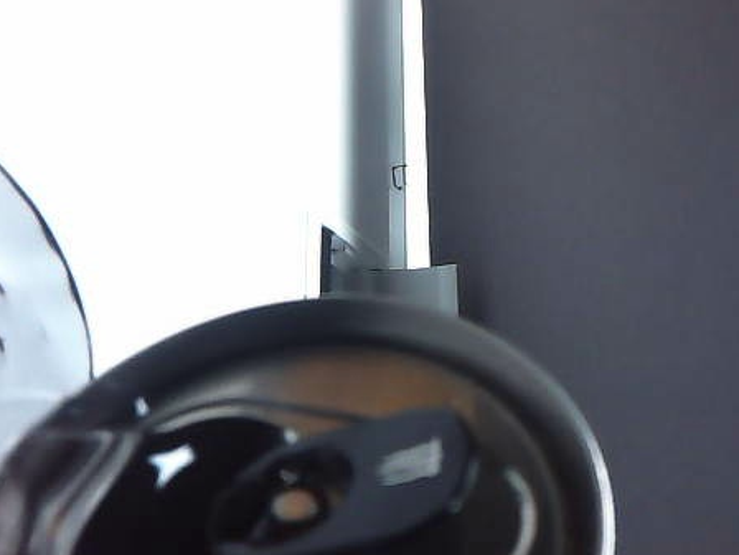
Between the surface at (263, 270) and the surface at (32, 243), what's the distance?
roughly 0.252 m
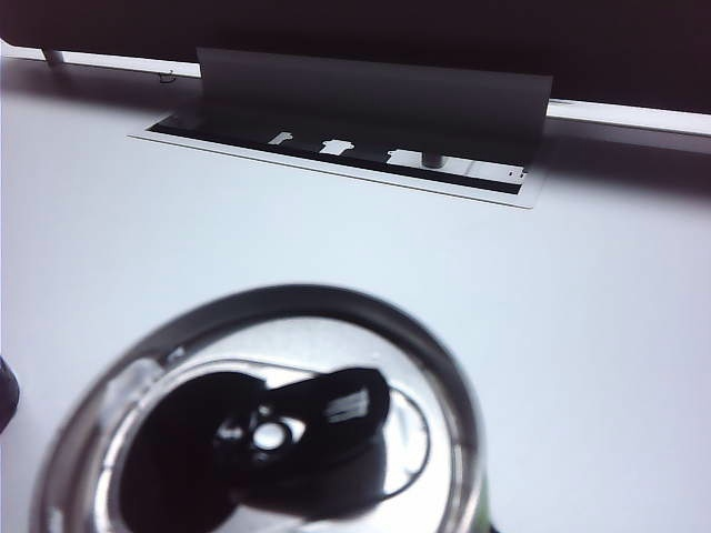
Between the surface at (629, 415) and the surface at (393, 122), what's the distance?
roughly 0.328 m
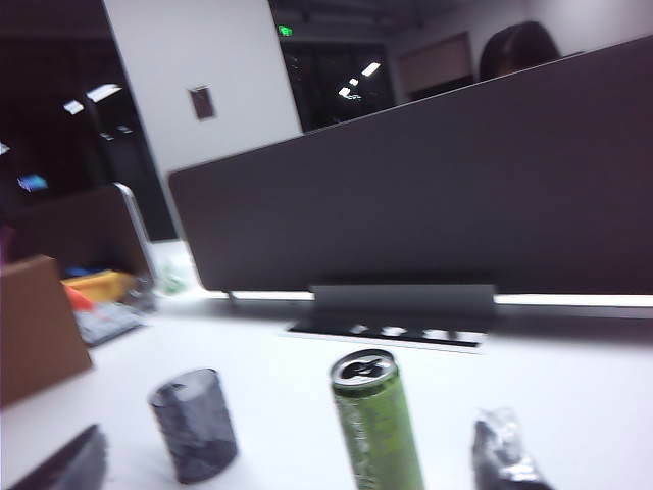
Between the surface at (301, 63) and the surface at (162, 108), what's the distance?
roughly 2.956 m
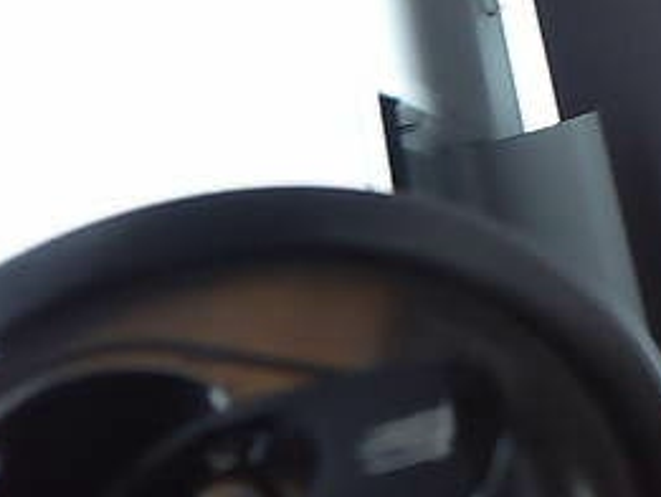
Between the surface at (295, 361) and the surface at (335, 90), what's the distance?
roughly 0.338 m
